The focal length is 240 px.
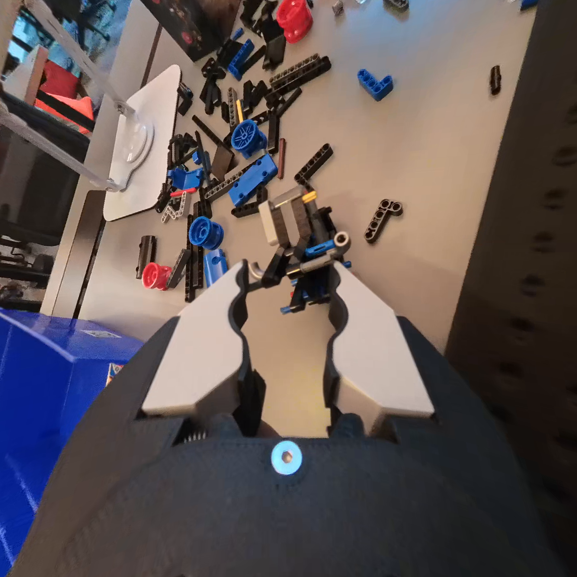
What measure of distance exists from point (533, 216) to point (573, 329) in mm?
55

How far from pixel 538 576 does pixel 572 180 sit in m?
0.155

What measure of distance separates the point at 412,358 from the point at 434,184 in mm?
139

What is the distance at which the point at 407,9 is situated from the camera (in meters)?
0.192

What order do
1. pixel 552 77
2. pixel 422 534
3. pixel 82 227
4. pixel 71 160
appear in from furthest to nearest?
1. pixel 82 227
2. pixel 71 160
3. pixel 552 77
4. pixel 422 534

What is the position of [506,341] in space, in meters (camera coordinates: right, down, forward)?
(0.106, 0.026, 0.118)

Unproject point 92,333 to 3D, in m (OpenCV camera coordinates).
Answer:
(-0.220, 0.051, 0.274)

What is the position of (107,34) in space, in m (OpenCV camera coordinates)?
(-1.969, -2.762, 2.658)

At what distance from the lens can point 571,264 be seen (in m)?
0.110

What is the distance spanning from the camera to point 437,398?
64 mm

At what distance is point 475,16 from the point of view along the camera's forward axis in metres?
0.166

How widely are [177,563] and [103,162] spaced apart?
0.590m

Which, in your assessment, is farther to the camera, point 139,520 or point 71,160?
point 71,160

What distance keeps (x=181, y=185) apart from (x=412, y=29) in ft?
0.867

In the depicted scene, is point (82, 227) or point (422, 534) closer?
point (422, 534)

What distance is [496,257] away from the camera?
0.127 metres

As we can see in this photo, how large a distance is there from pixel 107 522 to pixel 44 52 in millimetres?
1902

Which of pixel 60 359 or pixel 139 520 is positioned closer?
pixel 139 520

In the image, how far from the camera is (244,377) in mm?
71

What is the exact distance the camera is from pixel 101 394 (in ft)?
0.213

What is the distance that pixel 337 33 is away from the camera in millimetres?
223

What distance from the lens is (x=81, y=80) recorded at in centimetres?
295.5

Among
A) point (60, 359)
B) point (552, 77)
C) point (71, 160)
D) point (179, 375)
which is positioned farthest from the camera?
point (60, 359)
